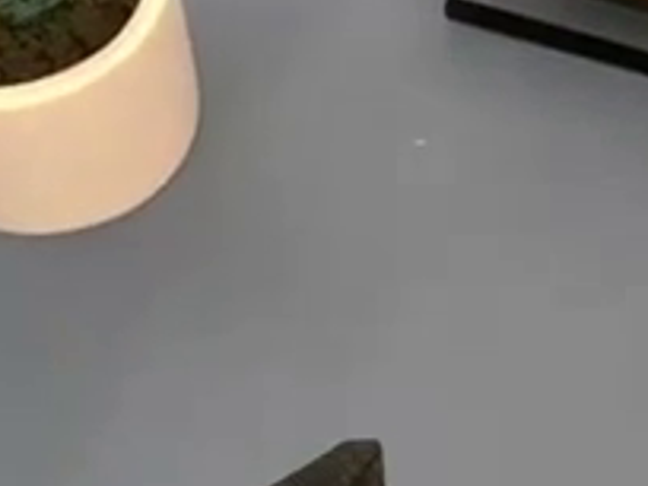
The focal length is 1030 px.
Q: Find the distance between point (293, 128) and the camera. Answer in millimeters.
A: approximately 367 mm
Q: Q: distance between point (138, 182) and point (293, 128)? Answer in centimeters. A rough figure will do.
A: approximately 6 cm
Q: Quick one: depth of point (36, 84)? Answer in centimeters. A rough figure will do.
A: approximately 29 cm
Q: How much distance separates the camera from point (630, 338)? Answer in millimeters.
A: approximately 336 mm
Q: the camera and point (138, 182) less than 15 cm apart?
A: no
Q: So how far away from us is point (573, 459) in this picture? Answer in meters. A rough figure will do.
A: approximately 0.32 m
